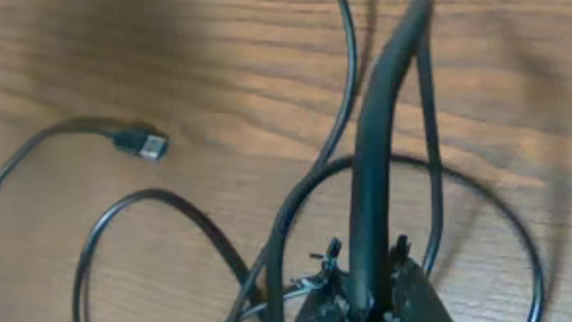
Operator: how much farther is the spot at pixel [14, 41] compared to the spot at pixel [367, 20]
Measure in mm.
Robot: 151 millimetres
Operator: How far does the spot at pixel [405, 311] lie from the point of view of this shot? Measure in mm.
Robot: 77 millimetres
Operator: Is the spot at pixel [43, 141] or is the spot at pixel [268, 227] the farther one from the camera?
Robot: the spot at pixel [43, 141]
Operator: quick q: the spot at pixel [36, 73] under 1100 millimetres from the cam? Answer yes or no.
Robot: yes
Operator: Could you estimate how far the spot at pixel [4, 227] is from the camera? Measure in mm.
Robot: 446 millimetres
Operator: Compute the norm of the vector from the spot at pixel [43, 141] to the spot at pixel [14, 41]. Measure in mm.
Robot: 87 millimetres
